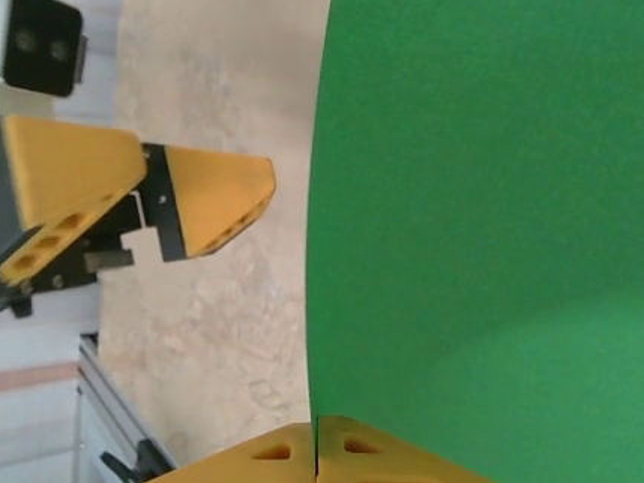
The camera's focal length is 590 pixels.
What is the Euclidean distance between the surface at (66, 410) and the surface at (87, 105) (metres)?
Answer: 0.402m.
Report the depth value at the surface at (66, 410). I need it in metres.
Answer: 0.780m.
Estimate how far from the lens the surface at (87, 105) is. I need it in metres.
Answer: 0.660m.
I'd like to know the distance between the surface at (120, 465) and the surface at (466, 473). I need it in metres.
Answer: 0.606m.
How far off is the surface at (5, 248) from whoever took this picture (metres)?
Answer: 0.175m.
farther from camera: the surface at (158, 51) than the surface at (466, 473)? Return a boolean.
Answer: True
Estimate, in the real 3D scene, the distance from the surface at (5, 248) to the surface at (50, 182). I need it in metres.
Answer: 0.024m.
